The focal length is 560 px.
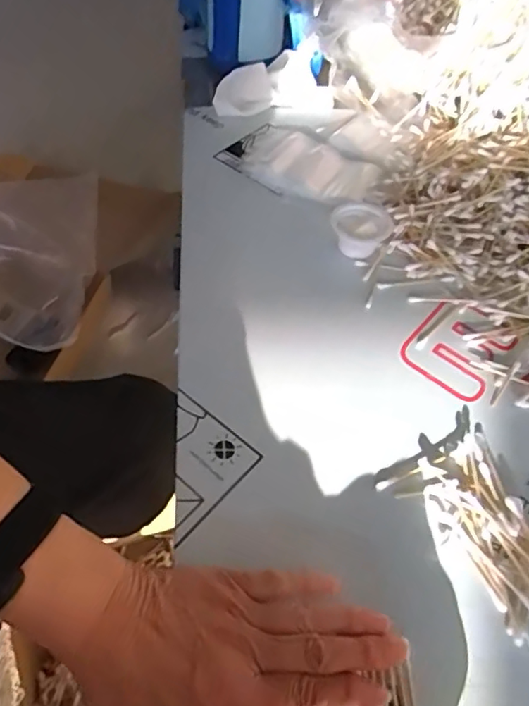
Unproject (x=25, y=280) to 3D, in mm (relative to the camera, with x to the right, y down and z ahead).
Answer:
(-427, -129, 998)

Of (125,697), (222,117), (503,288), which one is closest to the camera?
(125,697)

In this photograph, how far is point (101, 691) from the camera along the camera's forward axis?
0.278 m

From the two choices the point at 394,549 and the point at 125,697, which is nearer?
the point at 125,697

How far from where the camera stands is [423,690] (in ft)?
1.055

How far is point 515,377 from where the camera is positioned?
1.435ft

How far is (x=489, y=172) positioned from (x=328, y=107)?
217 mm

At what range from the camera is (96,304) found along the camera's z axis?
38.54 inches

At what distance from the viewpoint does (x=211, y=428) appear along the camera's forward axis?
0.405 m

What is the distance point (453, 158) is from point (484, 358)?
0.742 feet

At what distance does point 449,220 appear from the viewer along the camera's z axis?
516 millimetres

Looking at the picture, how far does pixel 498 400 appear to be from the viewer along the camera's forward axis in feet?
1.410

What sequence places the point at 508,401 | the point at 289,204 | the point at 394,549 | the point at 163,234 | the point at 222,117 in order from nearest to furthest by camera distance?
1. the point at 394,549
2. the point at 508,401
3. the point at 289,204
4. the point at 222,117
5. the point at 163,234

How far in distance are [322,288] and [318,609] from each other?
0.265 m

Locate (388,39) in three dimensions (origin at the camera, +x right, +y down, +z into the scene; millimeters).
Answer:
(132, -334, 591)

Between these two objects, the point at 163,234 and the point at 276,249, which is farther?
the point at 163,234

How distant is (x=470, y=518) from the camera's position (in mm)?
370

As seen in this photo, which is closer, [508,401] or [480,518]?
[480,518]

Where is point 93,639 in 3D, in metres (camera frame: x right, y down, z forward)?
(-0.082, 0.137, 0.275)

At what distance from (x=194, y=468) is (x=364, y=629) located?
14.6cm

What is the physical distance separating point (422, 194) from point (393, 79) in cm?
18.9

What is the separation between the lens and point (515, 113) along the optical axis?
56.4cm

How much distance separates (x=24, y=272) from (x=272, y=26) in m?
0.603
